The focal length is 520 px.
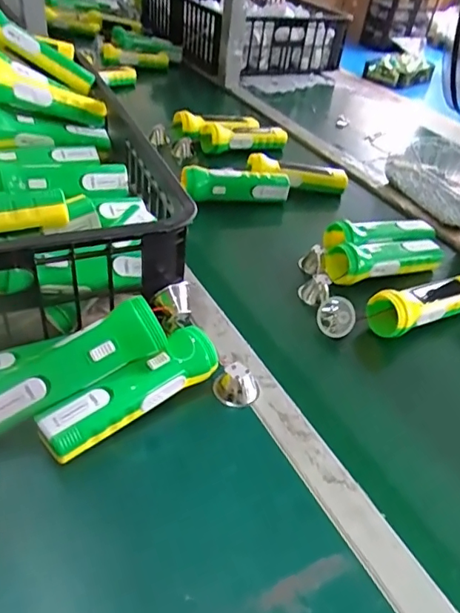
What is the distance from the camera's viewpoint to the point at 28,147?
669 millimetres

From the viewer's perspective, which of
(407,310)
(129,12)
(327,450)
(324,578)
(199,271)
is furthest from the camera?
(129,12)

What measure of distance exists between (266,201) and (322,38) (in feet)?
2.906

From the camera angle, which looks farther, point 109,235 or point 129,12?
point 129,12

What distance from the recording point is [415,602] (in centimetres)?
35.8

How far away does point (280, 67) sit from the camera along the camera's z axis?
1.492m

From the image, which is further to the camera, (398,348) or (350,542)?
(398,348)

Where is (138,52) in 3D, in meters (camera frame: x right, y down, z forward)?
(-0.238, -0.656, 1.379)

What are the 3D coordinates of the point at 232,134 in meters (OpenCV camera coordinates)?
(0.005, -0.319, 0.986)

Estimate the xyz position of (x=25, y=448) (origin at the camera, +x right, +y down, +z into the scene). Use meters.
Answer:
(-0.171, 0.118, 0.429)

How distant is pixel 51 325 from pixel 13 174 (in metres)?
0.248

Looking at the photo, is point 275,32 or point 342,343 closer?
point 342,343

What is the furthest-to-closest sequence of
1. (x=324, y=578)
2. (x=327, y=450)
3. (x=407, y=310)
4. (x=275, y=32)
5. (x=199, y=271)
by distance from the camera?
(x=275, y=32)
(x=199, y=271)
(x=407, y=310)
(x=327, y=450)
(x=324, y=578)

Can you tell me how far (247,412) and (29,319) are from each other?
0.725ft

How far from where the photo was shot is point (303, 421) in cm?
48.6

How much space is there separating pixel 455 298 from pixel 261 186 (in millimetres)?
357

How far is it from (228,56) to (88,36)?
0.568 m

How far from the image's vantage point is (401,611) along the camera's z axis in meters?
0.355

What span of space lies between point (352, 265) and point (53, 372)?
0.387 metres

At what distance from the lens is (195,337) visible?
19.26 inches

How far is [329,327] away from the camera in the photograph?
0.585 m

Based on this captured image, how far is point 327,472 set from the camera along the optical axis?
0.435 m

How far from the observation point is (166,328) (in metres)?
0.513
